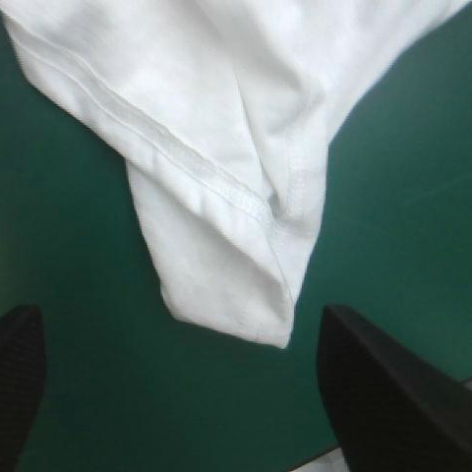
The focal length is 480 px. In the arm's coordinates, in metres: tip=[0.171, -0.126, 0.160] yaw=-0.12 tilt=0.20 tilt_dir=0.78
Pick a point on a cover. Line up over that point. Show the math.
Cover: pixel (195, 221)
Where the gripper would land: (161, 255)
Gap right in the picture ≈ 0.014 m
Gap up in the picture ≈ 0.014 m
Picture right, in the arm's axes = (cos(yaw), sin(yaw)) = (cos(-0.12), sin(-0.12)) = (0.993, -0.120)
Picture up, in the arm's axes = (-sin(yaw), cos(yaw)) = (0.120, 0.993)
Move = gap right * picture right + gap up * picture up = 0.014 * (0.993, -0.120) + 0.014 * (0.120, 0.993) = (0.016, 0.012) m
Target = tip + move = (0.171, -0.126) + (0.016, 0.012) = (0.187, -0.114) m
Distance to move = sqrt(0.016^2 + 0.012^2) = 0.02000 m
Lined up before moving (within 0.02 m)? 0.02000 >= 0.02, so no
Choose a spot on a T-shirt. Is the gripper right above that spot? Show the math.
T-shirt: pixel (214, 147)
Where the gripper would land: (161, 255)
Gap right in the picture ≈ 0.022 m
Gap up in the picture ≈ 0.042 m
Picture right, in the arm's axes = (cos(yaw), sin(yaw)) = (cos(-0.12), sin(-0.12)) = (0.993, -0.120)
Picture up, in the arm's axes = (-sin(yaw), cos(yaw)) = (0.120, 0.993)
Move = gap right * picture right + gap up * picture up = 0.022 * (0.993, -0.120) + 0.042 * (0.120, 0.993) = (0.027, 0.039) m
Target = tip + move = (0.171, -0.126) + (0.027, 0.039) = (0.198, -0.087) m
Distance to move = sqrt(0.027^2 + 0.039^2) = 0.047 m
Lined up (within 0.02 m)? 0.047 >= 0.02, so no
